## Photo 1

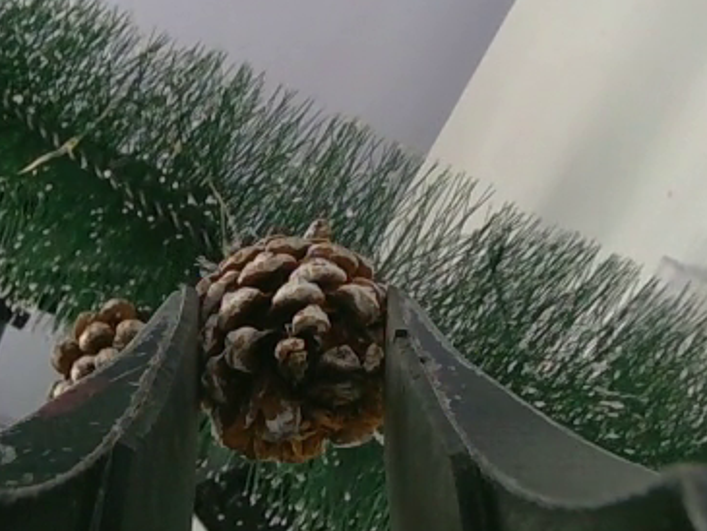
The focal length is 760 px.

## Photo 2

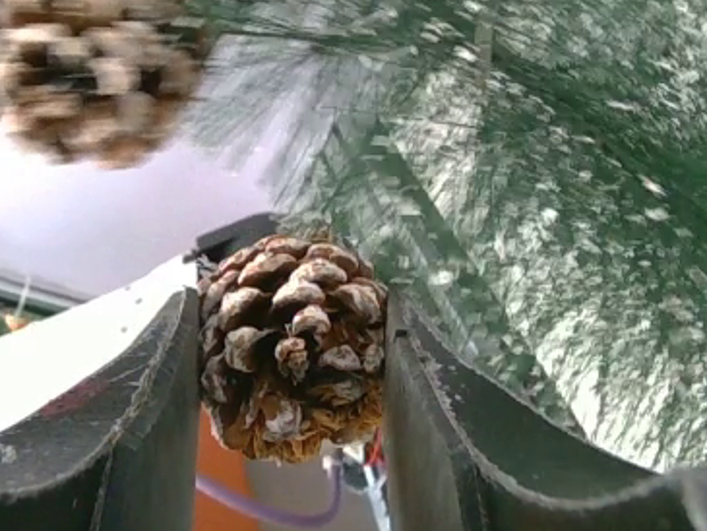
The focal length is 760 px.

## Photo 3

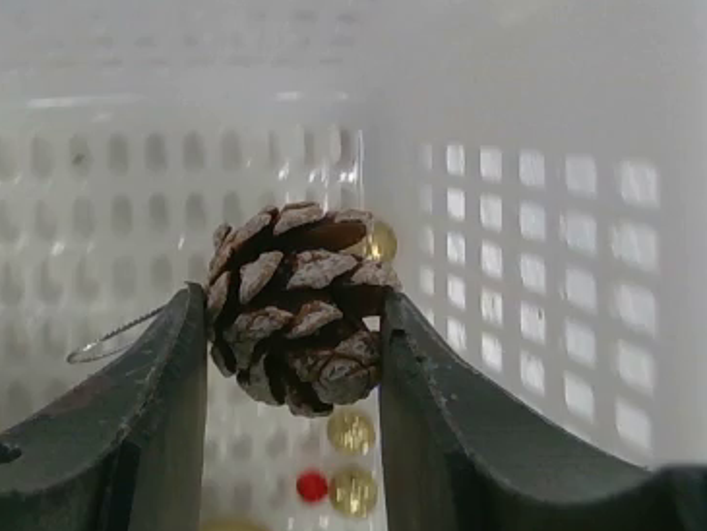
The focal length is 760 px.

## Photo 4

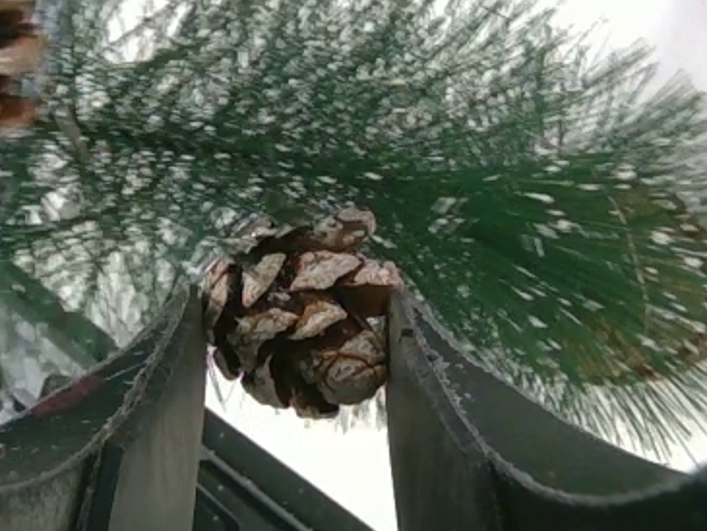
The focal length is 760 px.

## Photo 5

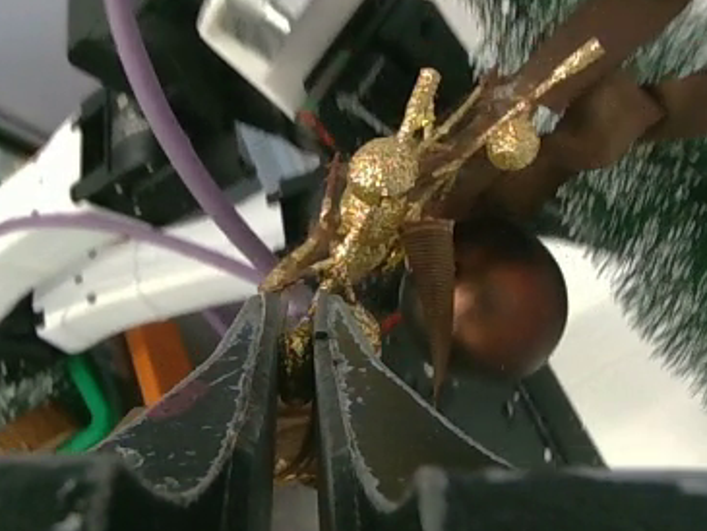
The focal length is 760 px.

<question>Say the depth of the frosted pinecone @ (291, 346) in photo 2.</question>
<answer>5.1 inches.</answer>
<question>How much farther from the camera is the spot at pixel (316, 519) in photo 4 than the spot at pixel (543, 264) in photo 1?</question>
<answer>6.0 inches.</answer>
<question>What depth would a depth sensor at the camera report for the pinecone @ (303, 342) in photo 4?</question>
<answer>5.3 inches.</answer>
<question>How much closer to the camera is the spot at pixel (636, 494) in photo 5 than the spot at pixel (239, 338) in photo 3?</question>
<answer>4.0 inches.</answer>
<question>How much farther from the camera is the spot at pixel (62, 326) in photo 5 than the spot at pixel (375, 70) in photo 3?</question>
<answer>13.4 inches.</answer>
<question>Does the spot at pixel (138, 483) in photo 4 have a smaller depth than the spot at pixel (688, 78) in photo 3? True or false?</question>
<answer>True.</answer>
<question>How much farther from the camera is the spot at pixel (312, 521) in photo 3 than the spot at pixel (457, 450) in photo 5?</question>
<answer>5.5 inches.</answer>
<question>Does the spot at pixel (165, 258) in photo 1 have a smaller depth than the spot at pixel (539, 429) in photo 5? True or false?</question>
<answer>True.</answer>
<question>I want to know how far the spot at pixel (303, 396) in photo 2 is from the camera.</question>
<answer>5.3 inches.</answer>
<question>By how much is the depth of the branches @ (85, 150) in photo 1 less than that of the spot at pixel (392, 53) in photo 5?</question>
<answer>3.1 inches.</answer>
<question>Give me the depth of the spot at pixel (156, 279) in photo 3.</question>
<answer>7.7 inches.</answer>
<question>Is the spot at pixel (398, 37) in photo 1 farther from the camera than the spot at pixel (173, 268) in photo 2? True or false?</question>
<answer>True.</answer>
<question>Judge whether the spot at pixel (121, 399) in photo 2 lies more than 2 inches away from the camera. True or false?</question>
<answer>True.</answer>
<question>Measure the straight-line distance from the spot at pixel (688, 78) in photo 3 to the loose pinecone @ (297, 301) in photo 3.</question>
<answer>2.9 inches.</answer>
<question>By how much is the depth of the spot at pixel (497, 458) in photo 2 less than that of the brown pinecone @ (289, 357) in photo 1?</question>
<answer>2.2 inches.</answer>
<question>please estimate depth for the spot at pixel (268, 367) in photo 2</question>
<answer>5.3 inches.</answer>
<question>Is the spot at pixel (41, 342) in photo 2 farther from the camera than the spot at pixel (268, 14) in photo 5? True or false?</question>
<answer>True.</answer>
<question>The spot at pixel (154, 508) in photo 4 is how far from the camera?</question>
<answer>3.4 inches.</answer>
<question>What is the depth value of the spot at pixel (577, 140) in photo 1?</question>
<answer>20.0 inches.</answer>
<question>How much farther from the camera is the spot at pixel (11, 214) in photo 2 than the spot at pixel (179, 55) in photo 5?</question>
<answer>15.7 inches.</answer>
